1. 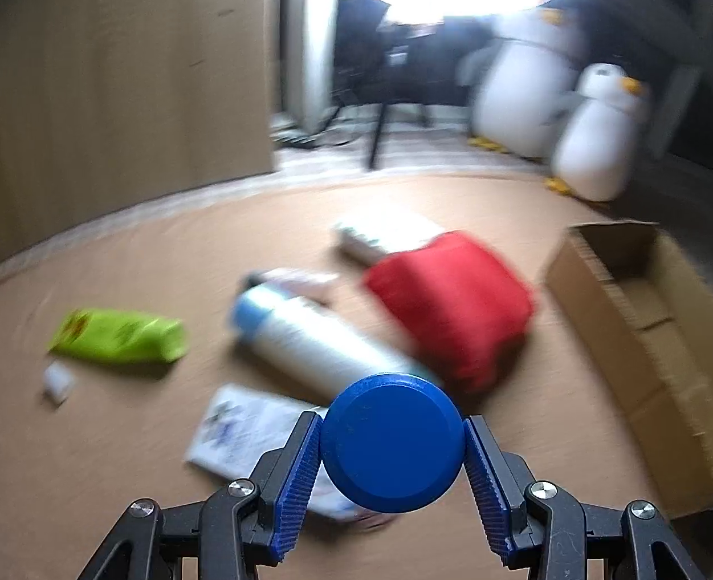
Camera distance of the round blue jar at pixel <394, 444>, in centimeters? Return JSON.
{"answer_cm": 10}
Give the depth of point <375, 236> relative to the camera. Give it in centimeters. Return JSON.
{"answer_cm": 28}
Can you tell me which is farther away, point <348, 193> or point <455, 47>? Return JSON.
{"answer": "point <455, 47>"}
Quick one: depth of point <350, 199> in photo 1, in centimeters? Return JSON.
{"answer_cm": 36}
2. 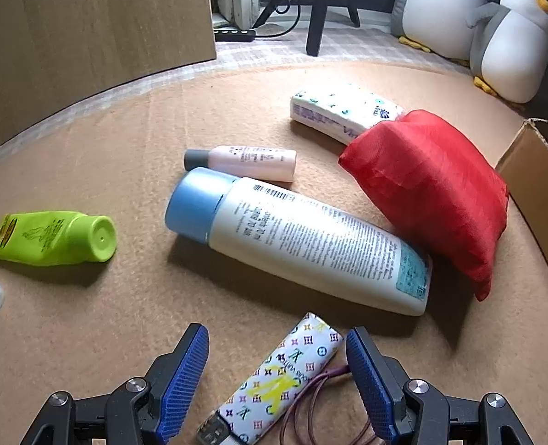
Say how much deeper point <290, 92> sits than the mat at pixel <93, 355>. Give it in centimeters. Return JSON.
{"answer_cm": 12}
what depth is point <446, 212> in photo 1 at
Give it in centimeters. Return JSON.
{"answer_cm": 36}
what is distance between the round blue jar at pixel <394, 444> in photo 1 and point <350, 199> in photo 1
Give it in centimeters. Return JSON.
{"answer_cm": 30}
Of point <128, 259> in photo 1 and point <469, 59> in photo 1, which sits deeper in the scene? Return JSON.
{"answer": "point <469, 59> in photo 1"}
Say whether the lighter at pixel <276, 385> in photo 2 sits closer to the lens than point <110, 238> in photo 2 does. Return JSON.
{"answer": true}
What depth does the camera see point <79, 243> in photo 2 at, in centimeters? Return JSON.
{"answer_cm": 13}
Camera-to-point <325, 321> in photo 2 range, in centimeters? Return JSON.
{"answer_cm": 13}
